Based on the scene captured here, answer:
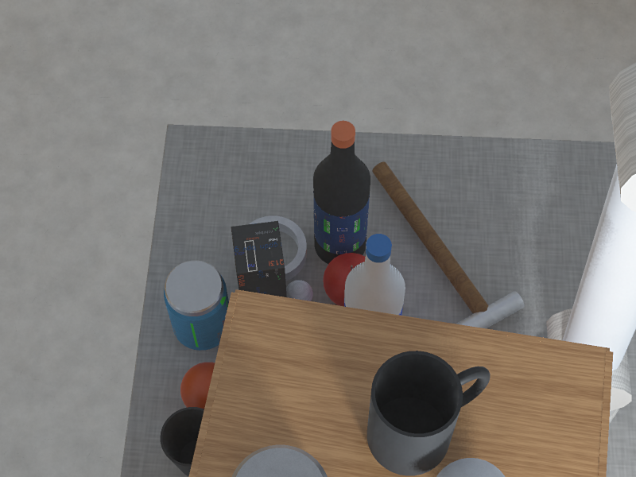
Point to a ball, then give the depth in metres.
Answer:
[299,290], 1.610 metres

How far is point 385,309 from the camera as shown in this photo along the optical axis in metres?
1.43

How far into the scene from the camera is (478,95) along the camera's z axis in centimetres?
286.3

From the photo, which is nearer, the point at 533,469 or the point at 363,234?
the point at 533,469

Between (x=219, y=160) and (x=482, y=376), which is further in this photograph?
(x=219, y=160)

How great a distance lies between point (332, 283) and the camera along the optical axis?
5.224 ft

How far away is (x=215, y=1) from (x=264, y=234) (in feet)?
5.43

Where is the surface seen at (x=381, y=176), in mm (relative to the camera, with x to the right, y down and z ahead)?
(94, -92, 1717)

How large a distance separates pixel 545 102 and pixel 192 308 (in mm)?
1594

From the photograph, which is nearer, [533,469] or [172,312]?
[533,469]

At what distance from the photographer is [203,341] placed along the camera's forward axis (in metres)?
1.58

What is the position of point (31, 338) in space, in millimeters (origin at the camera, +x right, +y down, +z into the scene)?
(-638, 222, 2564)

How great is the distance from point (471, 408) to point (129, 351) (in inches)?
64.21

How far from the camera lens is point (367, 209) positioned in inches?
61.94

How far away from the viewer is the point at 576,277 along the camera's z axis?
5.452 feet

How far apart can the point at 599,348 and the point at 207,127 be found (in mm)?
898

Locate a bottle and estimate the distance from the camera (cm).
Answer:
(341,197), 150.1 cm

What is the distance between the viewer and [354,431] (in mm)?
1006

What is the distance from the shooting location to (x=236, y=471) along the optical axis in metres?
0.96
